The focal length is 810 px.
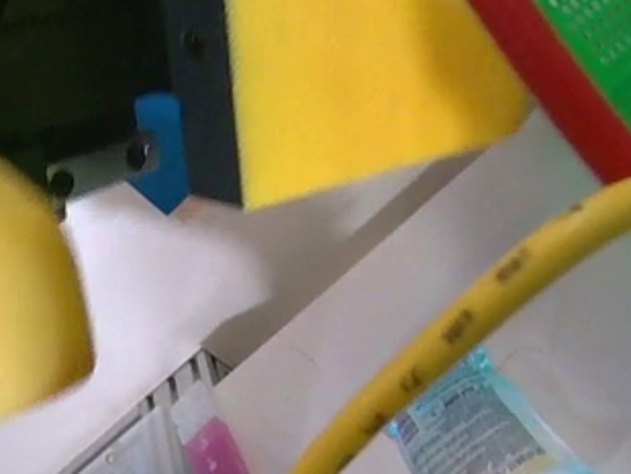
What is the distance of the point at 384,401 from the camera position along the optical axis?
0.068 m

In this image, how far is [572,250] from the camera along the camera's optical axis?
0.063 m

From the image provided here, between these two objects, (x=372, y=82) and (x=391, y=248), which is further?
(x=391, y=248)

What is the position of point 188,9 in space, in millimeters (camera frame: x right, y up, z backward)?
(-24, 42, -150)

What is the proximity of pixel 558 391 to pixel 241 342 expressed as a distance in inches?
14.39

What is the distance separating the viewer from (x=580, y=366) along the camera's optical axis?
0.486m

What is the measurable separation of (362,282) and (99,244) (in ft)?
0.757

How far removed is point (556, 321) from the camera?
0.520 metres

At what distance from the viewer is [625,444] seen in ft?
1.434

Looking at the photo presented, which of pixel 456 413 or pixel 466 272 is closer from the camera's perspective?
pixel 456 413

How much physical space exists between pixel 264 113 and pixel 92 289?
1.965 feet

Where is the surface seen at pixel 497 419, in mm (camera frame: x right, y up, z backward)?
(108, -110, -486)

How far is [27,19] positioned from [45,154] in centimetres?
2.5

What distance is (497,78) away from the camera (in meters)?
0.116

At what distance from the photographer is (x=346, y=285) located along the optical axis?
687mm

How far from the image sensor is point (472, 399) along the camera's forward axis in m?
0.504
